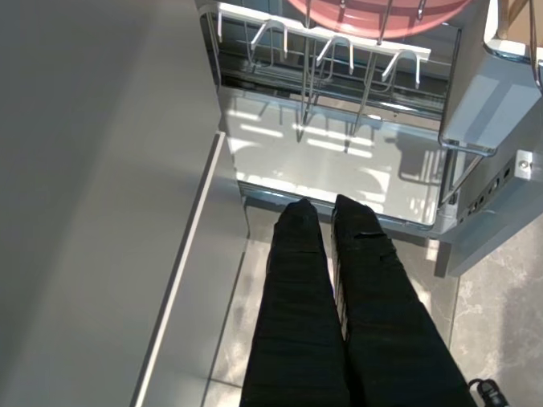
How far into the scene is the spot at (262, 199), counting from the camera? Estimated at 844 millimeters.
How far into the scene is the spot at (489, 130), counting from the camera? Estimated at 493 millimeters.
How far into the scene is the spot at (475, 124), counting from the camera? Estimated at 491 millimeters.
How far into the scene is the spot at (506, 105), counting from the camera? Estimated at 449 millimeters.
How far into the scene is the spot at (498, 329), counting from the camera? Estimated at 856 millimeters.
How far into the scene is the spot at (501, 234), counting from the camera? Estimated at 623 millimeters.
